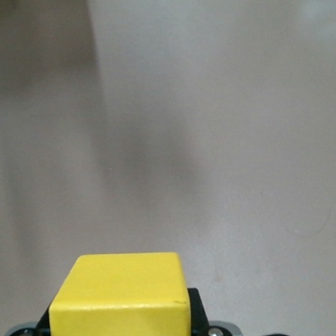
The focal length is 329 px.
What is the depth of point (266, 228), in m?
0.383
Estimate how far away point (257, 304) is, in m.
0.381
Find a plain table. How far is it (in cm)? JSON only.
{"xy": [233, 132], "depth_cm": 39.0}
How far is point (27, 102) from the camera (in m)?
0.417
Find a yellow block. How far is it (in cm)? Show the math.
Position in the image: (119, 314)
Edges: (49, 318), (190, 318)
Size in pixels = 190 − 49 = 141 px
Physical size ≈ 5.0 cm
Distance = focal length × physical size / size in pixels = 329 × 5.0 / 141 = 11.7 cm
